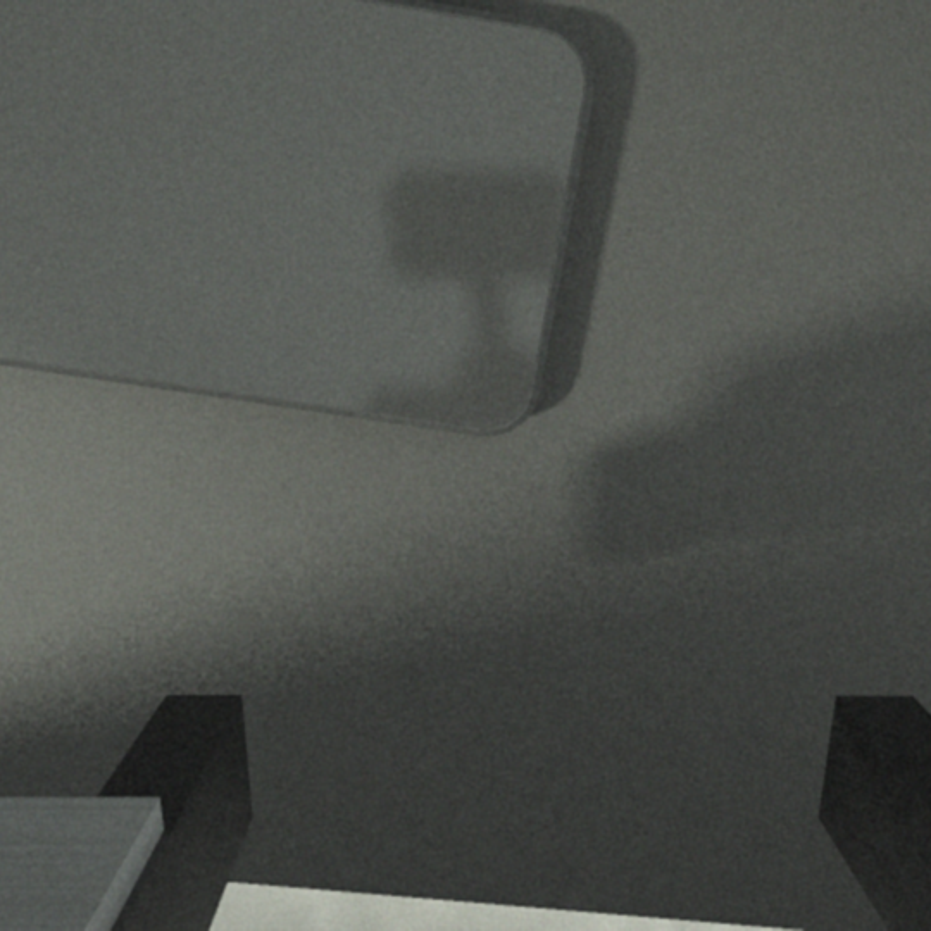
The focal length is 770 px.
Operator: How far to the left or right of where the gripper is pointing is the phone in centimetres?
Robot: 5.3 cm left
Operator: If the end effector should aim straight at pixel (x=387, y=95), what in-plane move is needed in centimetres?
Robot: 2.4 cm left, 9.6 cm up
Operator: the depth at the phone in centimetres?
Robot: 13.2 cm
